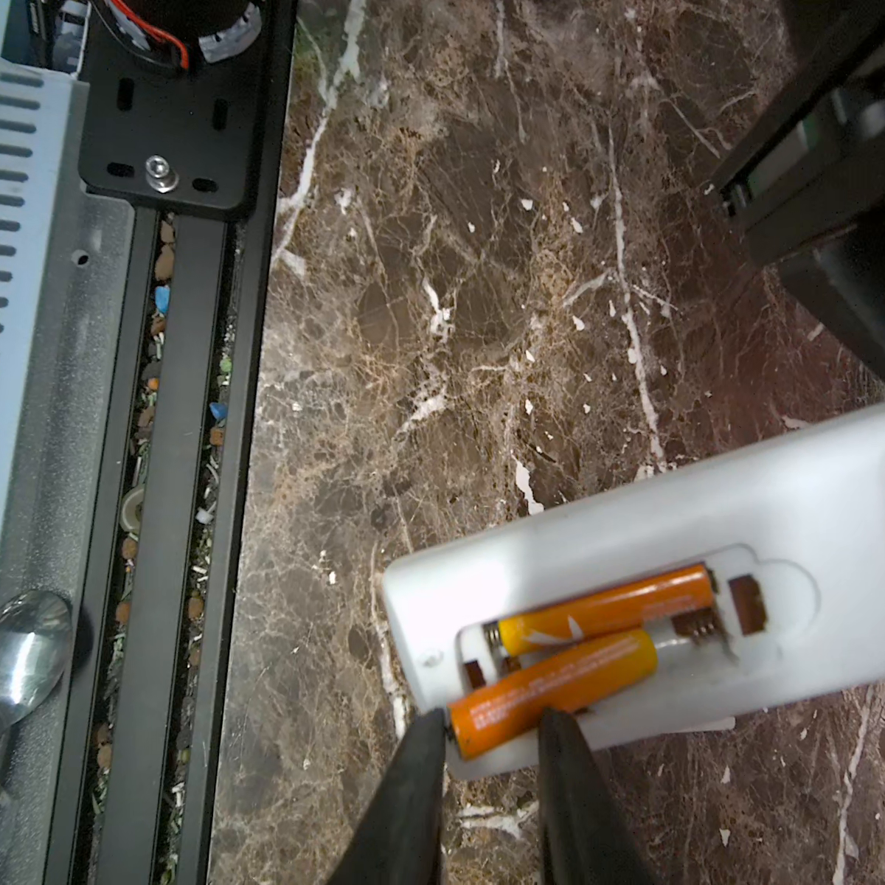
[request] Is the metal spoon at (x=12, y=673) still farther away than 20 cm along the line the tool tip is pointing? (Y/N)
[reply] N.
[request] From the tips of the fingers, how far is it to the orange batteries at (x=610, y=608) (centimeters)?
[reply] ~3.4 cm.
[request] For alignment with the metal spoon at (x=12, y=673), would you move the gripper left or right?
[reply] Left.
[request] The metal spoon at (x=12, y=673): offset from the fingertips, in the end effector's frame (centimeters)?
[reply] Left 18.6 cm, then down 7.1 cm, then forward 7.9 cm.
